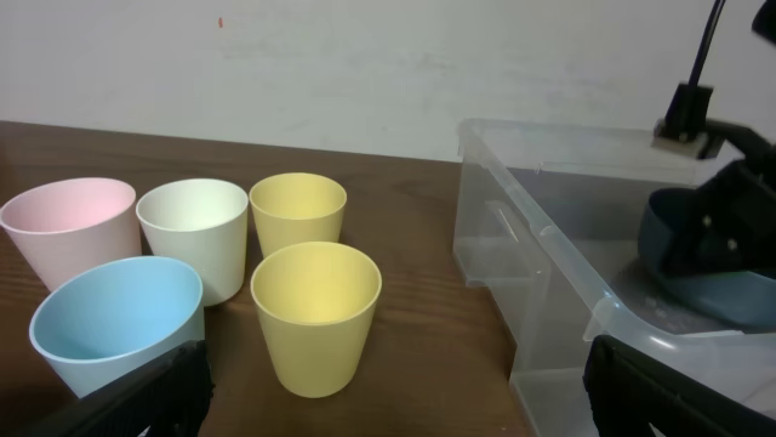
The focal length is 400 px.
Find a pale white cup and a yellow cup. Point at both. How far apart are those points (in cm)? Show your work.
Pale white cup: at (192, 211), depth ≈ 32.5 cm
Yellow cup: at (317, 281), depth ≈ 27.3 cm
Gap in the image plane ≈ 12.4 cm
Depth gap = 32.5 - 27.3 = 5.2 cm
Distance = sqrt(gap in the image plane^2 + depth gap^2) = sqrt(12.4^2 + 5.2^2) = 13.4 cm
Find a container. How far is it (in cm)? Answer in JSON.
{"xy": [559, 181], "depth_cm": 40.8}
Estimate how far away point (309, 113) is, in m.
0.571
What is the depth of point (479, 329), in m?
0.330
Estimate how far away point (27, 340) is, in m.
0.276
